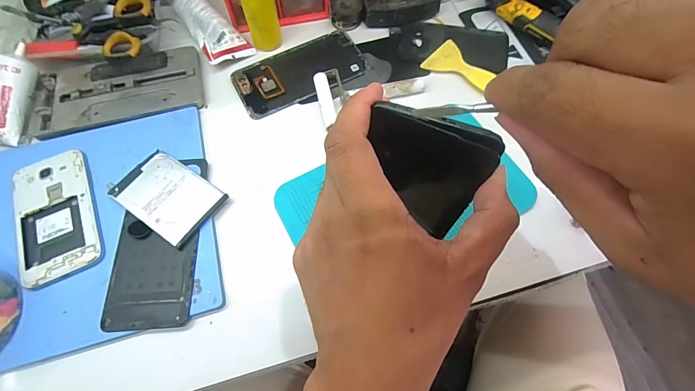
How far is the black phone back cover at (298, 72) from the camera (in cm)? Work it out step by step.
Edge pixels: (240, 97), (358, 49)
Real size ~ 15.1 cm
Size in pixels = sqrt((358 - 240)**2 + (97 - 49)**2) = 127 px
Focal length ~ 350 px
Distance from the camera = focal length * real size / size in pixels = 350 * 15.1 / 127 = 41.6 cm
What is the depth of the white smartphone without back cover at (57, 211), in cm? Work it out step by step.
Edge pixels: (59, 153), (58, 279)
Real size ~ 11.9 cm
Size in pixels = sqrt((59 - 58)**2 + (279 - 153)**2) = 126 px
Distance from the camera = focal length * real size / size in pixels = 350 * 11.9 / 126 = 33.1 cm
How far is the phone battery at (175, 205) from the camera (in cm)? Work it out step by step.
Edge pixels: (131, 170), (202, 224)
Real size ~ 8.5 cm
Size in pixels = sqrt((202 - 131)**2 + (224 - 170)**2) = 89 px
Distance from the camera = focal length * real size / size in pixels = 350 * 8.5 / 89 = 33.4 cm
